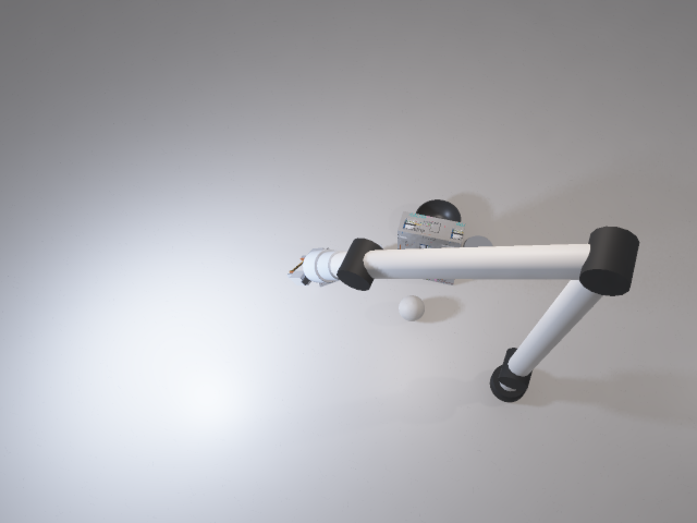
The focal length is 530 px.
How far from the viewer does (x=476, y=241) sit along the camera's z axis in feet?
4.67

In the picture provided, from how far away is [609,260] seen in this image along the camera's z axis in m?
0.67

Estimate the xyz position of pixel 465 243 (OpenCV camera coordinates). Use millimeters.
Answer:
(320, -49, 1422)

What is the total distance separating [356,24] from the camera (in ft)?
6.42

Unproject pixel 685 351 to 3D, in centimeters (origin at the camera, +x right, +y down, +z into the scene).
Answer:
(83.9, 22.4, 125.6)

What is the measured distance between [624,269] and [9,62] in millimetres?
2168

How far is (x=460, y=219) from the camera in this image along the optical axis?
4.751ft

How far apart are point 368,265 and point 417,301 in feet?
1.43

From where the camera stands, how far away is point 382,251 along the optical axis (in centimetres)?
91.8

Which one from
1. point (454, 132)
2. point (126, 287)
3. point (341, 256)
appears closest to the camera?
point (341, 256)

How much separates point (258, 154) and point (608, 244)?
1224mm

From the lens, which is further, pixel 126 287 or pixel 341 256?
pixel 126 287

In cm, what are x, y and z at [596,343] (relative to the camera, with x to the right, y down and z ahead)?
(62.4, 20.7, 128.7)

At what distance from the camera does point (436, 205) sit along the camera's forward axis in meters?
1.50

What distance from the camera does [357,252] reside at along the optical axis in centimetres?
93.5

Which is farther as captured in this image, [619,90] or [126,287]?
[619,90]

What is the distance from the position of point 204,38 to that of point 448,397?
1.55 metres

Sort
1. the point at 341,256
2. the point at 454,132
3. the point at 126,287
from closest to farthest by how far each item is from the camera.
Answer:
1. the point at 341,256
2. the point at 126,287
3. the point at 454,132

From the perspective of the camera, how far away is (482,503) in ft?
3.74

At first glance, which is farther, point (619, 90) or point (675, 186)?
point (619, 90)

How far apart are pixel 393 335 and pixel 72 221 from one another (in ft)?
3.28

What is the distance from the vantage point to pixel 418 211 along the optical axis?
148.2cm

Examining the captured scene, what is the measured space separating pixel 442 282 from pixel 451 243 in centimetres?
20.5
